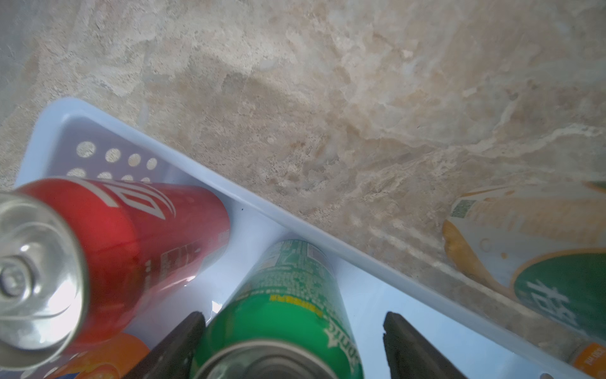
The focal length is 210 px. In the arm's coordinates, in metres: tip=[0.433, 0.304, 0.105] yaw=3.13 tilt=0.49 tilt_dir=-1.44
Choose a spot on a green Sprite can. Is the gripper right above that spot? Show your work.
Green Sprite can: pixel (281, 332)
Where the gripper would land: (302, 267)
Offset right in the picture ≈ -0.002 m
Offset up in the picture ≈ 0.013 m (measured in the arm's xy plane; from this camera angle, the point appears below the landing spot)
Picture right, in the arm's axes = (cos(yaw), sin(yaw)) = (cos(3.13), sin(3.13)) = (-1.000, 0.012)
Picture up, in the arm's axes = (-sin(yaw), cos(yaw)) = (-0.012, -1.000)
Move = offset right × picture right + offset up × picture up = -0.002 × (-1.000, 0.012) + 0.013 × (-0.012, -1.000) = (0.002, -0.013) m
Goal = tip + move = (0.433, 0.304) + (0.002, -0.013) = (0.435, 0.291) m
Distance to move = √(0.002² + (-0.013)²) = 0.013 m
Lined up (within 0.02 m)? 0.013 < 0.02, so yes
